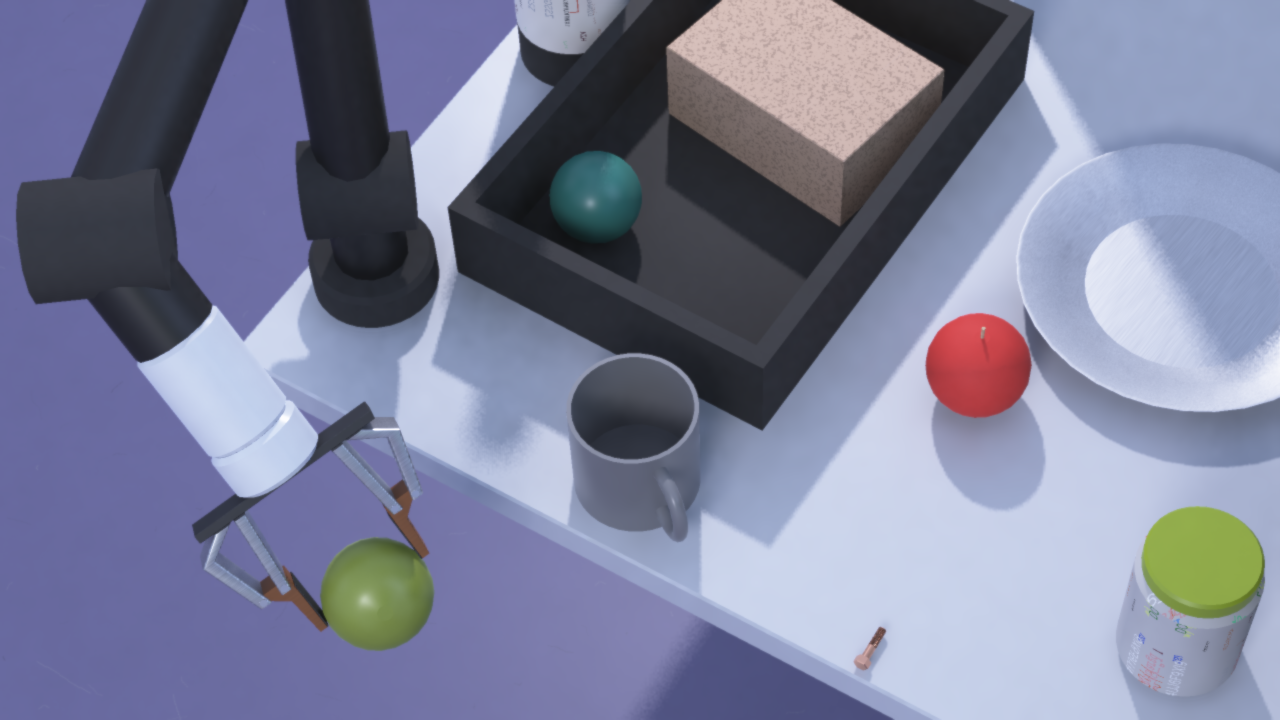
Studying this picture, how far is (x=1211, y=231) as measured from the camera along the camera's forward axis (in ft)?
5.640

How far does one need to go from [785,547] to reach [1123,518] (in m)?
0.227

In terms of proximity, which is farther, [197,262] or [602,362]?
[197,262]

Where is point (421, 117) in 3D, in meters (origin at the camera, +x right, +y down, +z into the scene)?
(-0.255, -0.284, 2.779)

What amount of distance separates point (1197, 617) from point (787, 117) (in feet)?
1.586

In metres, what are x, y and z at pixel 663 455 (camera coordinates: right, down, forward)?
(0.015, 0.061, 1.528)

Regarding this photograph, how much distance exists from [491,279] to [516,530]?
781 millimetres

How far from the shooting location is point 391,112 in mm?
2785

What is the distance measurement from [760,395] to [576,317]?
0.153m

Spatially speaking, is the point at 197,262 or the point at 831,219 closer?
the point at 831,219

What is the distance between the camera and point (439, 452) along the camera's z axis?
5.370 feet

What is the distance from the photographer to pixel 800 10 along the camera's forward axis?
1.758 metres

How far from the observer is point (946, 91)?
1806 millimetres

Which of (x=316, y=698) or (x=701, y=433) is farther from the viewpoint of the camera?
(x=316, y=698)

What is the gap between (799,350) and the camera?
1628mm

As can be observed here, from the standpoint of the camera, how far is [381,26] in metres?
2.864

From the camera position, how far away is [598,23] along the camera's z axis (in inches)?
69.76
